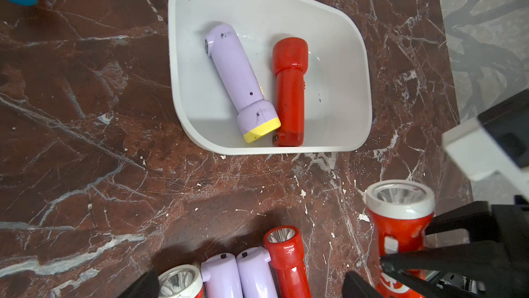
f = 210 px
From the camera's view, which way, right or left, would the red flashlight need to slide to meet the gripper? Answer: Left
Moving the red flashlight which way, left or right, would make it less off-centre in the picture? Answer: Left
